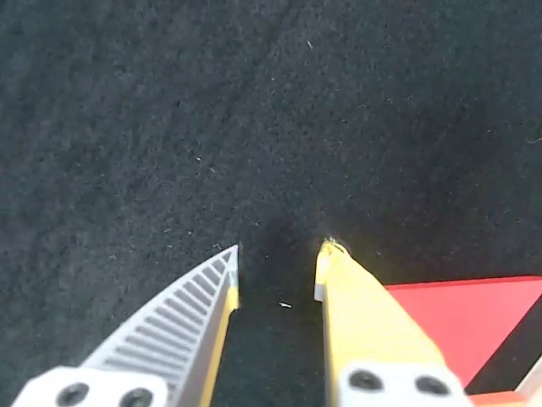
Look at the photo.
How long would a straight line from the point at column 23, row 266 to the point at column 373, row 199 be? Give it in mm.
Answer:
I'd say 132 millimetres.
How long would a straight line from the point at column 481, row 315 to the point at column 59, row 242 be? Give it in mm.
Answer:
I'd say 165 millimetres.
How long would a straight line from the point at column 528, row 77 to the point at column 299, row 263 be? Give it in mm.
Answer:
I'd say 120 millimetres.
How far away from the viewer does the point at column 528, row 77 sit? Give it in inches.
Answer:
6.1 inches, roughly.
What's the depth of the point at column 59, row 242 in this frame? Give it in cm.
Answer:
It's roughly 13.8 centimetres from the lens.
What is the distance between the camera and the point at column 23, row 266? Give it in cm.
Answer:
Approximately 13.7 centimetres.
